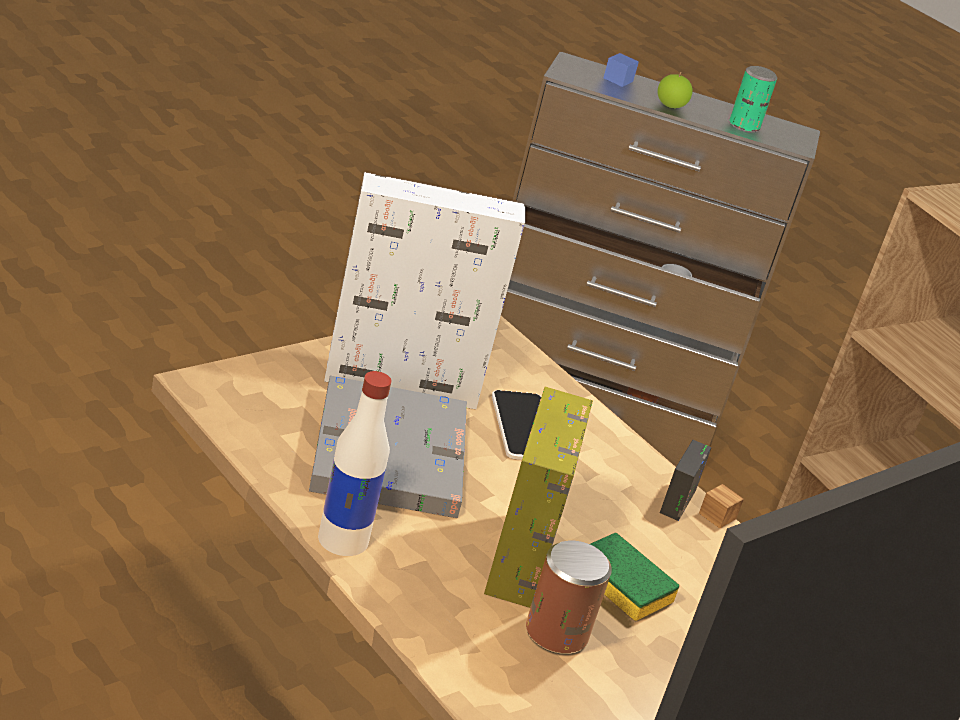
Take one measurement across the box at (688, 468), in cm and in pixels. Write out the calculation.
Physical span ~ 10.4 cm
Edges: (671, 517), (699, 442)
Apparent span = sqrt((699 - 671)**2 + (517 - 442)**2) = 80 px
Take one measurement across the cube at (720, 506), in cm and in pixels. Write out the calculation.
Physical span ~ 4.7 cm
Edges: (710, 521), (731, 491)
Apparent span = sqrt((731 - 710)**2 + (521 - 491)**2) = 37 px
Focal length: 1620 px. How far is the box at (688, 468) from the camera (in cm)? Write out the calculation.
Distance = focal length * physical span / apparent span = 1620 * 10.4 / 80 = 210.6 cm
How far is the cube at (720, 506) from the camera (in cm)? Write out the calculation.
Distance = focal length * physical span / apparent span = 1620 * 4.7 / 37 = 205.8 cm
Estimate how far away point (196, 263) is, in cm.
384.2
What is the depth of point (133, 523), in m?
3.03
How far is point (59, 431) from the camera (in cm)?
320.6
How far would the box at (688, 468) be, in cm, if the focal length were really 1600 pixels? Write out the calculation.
Distance = focal length * physical span / apparent span = 1600 * 10.4 / 80 = 208.0 cm
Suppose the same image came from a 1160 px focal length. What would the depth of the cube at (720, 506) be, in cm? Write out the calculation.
Distance = focal length * physical span / apparent span = 1160 * 4.7 / 37 = 147.4 cm
